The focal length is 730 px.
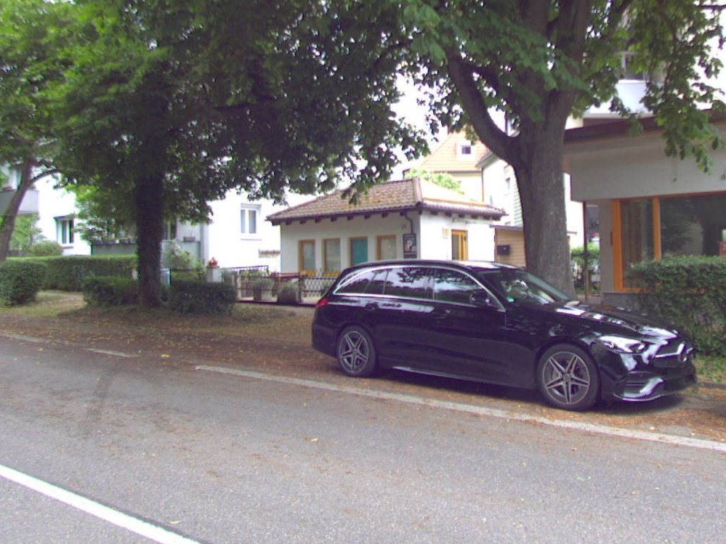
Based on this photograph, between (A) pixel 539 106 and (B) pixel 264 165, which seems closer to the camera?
(A) pixel 539 106

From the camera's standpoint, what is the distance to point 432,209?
69.2 ft

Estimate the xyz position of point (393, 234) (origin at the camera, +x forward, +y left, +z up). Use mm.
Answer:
(22030, -952, 1112)

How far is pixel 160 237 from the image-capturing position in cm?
1770

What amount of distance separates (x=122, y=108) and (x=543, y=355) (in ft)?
30.8

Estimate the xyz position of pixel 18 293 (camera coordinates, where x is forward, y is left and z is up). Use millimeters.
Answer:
(22259, 10294, -588)

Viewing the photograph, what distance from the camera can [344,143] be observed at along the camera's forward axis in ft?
45.5

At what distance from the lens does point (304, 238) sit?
24613 millimetres

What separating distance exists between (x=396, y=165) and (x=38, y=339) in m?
8.66

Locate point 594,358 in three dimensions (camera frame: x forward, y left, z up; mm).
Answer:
(6708, -2167, -781)

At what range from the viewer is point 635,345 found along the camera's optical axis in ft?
22.3

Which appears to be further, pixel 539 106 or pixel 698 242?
pixel 698 242

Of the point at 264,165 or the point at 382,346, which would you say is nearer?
the point at 382,346

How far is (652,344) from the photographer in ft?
22.3

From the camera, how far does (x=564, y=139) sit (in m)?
10.4

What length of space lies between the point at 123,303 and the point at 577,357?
14.0 m

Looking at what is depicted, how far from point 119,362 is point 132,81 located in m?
5.52

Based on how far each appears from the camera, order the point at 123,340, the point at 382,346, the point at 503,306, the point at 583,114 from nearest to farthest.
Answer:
the point at 503,306, the point at 382,346, the point at 583,114, the point at 123,340

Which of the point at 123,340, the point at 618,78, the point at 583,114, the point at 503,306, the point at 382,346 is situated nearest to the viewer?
the point at 503,306

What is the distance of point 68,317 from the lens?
18.5m

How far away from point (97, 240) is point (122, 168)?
1703 centimetres

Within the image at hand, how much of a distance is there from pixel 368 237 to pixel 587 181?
8735mm

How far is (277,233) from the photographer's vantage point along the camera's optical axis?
99.8ft
